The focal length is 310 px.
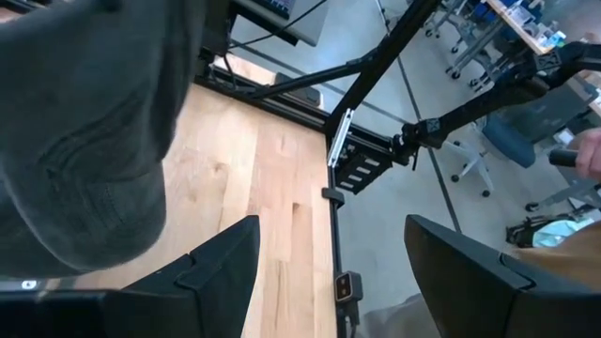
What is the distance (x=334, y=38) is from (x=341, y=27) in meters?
0.360

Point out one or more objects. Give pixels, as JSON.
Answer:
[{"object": "grey hat", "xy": [74, 141]}]

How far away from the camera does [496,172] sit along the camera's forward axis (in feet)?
10.844

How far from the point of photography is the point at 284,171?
2.237ft

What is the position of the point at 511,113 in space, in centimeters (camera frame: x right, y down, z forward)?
(202.0, -57.2, 291.9)

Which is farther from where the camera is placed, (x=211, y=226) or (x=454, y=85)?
(x=454, y=85)

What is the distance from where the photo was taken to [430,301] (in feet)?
0.291

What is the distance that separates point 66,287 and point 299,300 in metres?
0.335

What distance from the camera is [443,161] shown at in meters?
2.943

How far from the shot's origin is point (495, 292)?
62 millimetres

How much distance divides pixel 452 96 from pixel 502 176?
128.0 cm

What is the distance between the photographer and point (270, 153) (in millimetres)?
694

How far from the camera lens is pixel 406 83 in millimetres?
3579

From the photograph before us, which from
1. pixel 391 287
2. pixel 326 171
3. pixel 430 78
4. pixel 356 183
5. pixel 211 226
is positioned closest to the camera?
pixel 211 226

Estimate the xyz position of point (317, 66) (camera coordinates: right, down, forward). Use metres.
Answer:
(0.137, -0.974, 2.794)

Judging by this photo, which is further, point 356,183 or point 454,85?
point 454,85

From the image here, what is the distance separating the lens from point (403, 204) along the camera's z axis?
2294 mm

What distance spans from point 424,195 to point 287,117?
2.029 metres
